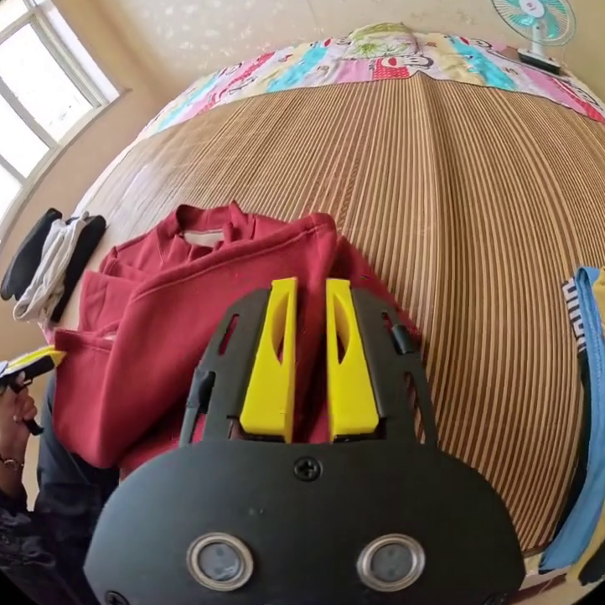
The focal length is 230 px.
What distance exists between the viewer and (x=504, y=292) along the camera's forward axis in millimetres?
191

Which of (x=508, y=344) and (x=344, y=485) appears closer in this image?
(x=344, y=485)

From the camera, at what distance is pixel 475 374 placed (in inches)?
6.97

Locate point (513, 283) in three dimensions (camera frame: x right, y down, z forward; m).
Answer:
(0.227, -0.017, 0.191)

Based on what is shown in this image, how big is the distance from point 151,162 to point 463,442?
103.5 centimetres

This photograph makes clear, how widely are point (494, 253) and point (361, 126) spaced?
0.339 meters

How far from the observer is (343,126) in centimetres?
37.7

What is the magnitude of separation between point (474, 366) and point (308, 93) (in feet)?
2.373

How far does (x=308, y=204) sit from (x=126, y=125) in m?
2.079

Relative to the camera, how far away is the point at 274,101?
525 millimetres

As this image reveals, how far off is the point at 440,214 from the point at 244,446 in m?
0.294

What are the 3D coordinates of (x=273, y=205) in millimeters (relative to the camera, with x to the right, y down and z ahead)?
(-44, -146, 335)

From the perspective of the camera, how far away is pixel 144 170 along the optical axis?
0.626m

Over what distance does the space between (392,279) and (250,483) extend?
22.8 centimetres

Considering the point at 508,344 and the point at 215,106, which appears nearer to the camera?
the point at 508,344

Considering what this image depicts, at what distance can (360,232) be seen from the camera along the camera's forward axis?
26.7 cm

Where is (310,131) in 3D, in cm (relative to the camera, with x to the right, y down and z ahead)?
(1.6, -34.9, 40.1)

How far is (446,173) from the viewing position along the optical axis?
25.8 centimetres

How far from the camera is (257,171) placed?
38.8cm

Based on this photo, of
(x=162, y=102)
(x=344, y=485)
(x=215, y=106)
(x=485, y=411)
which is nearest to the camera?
(x=344, y=485)

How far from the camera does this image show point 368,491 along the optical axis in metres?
0.042

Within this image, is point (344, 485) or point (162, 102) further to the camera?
point (162, 102)

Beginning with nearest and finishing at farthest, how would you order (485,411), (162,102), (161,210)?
(485,411) → (161,210) → (162,102)
